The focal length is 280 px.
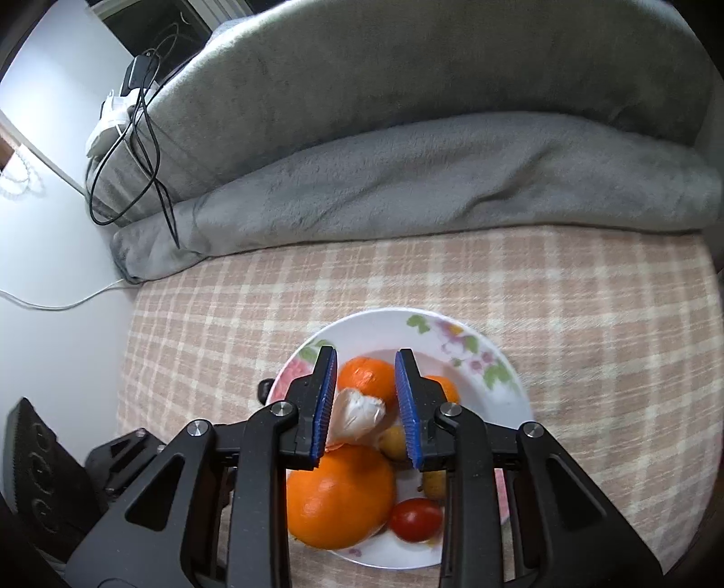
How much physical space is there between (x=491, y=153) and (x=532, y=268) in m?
0.09

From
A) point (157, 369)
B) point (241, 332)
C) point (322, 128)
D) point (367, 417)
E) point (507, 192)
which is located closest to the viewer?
point (367, 417)

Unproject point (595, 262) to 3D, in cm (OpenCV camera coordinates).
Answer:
(18.3, -1.8, 16.3)

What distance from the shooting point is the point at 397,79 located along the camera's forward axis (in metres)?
0.16

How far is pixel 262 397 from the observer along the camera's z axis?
0.20 m

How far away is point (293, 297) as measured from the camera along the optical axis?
0.25m

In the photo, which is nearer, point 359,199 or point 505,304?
point 505,304

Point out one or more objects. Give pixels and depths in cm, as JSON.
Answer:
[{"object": "segment", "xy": [358, 414], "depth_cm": 10.5}, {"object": "grey blanket", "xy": [407, 181], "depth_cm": 20.6}]

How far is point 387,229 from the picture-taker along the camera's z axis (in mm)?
231

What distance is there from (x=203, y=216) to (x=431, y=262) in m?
0.25

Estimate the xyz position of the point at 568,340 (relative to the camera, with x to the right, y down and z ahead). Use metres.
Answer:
(0.143, 0.039, 0.154)

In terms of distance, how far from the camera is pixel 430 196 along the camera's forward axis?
0.20 m

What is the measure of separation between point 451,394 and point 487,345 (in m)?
0.03

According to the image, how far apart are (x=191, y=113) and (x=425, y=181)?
0.721 feet

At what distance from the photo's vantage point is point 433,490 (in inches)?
4.90

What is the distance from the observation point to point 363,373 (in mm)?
159

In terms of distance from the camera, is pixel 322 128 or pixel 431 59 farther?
pixel 322 128

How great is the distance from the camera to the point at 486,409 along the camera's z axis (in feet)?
0.47
